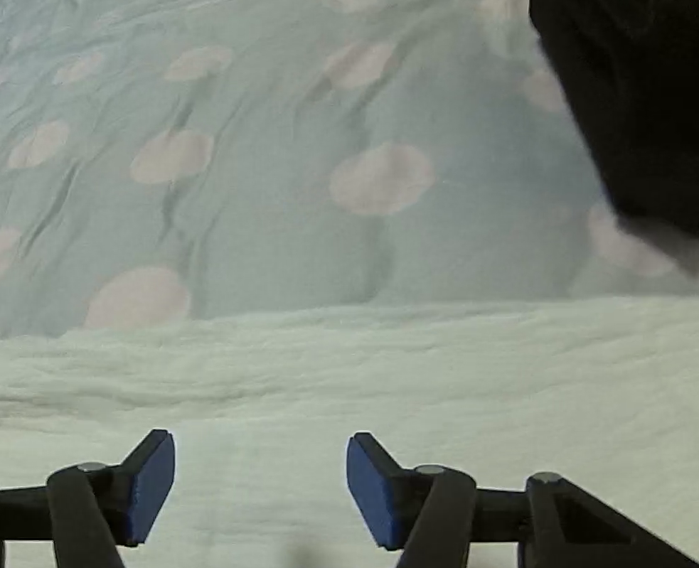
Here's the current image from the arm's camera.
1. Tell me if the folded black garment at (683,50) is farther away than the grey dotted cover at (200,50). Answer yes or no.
no
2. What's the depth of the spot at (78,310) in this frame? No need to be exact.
33 centimeters
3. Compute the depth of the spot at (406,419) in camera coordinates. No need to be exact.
26 centimeters
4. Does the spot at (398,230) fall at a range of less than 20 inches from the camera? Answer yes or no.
yes
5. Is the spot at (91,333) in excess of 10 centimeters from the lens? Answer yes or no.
yes
